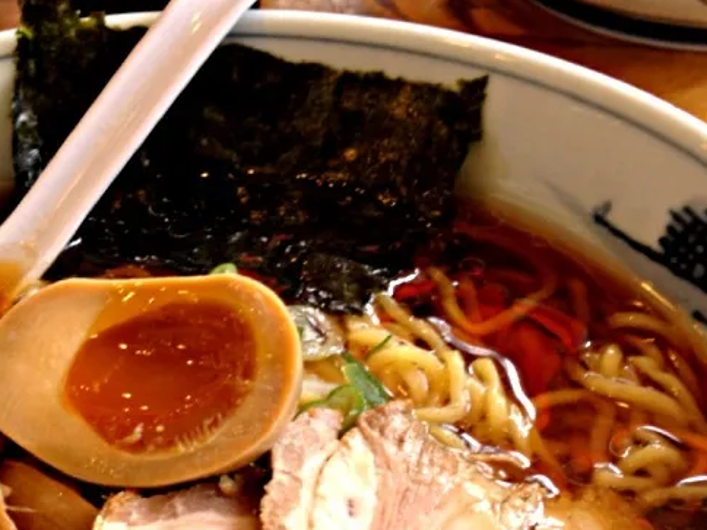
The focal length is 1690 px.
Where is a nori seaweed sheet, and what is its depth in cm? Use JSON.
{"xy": [253, 165], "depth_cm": 32.9}
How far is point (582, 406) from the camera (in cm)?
29.6
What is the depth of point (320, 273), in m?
0.317
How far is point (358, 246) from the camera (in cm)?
32.2
